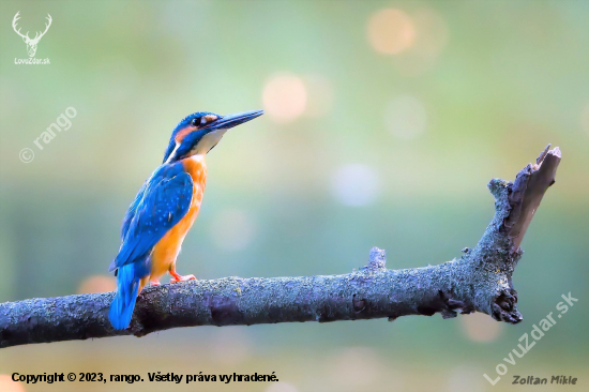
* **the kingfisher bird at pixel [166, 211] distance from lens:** 0.457 m.
